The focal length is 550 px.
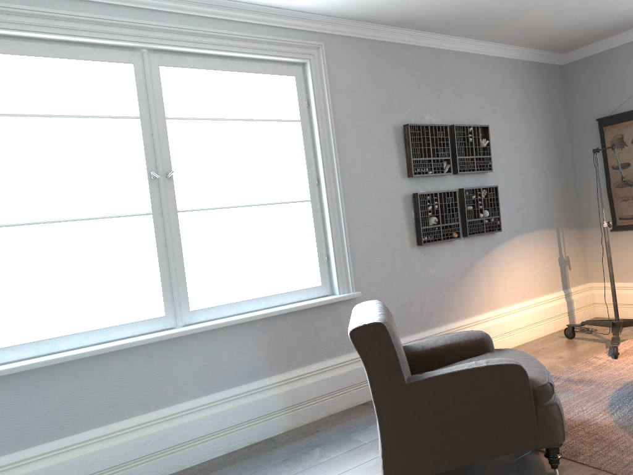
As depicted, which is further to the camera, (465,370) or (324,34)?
(324,34)

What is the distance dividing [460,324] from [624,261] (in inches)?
83.7

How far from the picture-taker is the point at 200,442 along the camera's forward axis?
3157 millimetres

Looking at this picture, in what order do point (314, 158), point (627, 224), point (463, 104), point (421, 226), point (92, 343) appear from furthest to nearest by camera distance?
point (627, 224)
point (463, 104)
point (421, 226)
point (314, 158)
point (92, 343)

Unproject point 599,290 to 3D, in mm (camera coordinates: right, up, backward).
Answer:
(2919, -587, -5646)

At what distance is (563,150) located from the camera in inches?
222

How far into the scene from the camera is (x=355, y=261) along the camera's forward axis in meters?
3.96

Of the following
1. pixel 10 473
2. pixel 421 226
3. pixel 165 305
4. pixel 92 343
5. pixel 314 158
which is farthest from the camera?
pixel 421 226

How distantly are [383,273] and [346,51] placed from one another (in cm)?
168

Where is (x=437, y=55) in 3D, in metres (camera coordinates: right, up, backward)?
(1.03, 1.51, -4.64)

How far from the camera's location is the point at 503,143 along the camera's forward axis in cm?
507

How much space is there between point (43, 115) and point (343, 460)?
2418mm

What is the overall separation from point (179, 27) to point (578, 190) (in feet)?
14.5

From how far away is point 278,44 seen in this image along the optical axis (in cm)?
369

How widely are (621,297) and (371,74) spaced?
3.45 meters

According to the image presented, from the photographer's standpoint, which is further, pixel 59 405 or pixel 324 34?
pixel 324 34

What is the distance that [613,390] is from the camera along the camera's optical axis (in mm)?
3402

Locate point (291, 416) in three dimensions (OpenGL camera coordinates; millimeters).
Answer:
(-160, -1170, -3514)

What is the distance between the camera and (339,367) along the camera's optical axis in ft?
12.4

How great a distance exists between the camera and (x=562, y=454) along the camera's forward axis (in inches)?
104

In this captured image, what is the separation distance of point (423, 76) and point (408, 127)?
0.56 m

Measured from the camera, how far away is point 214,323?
324cm

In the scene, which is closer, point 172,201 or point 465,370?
point 465,370
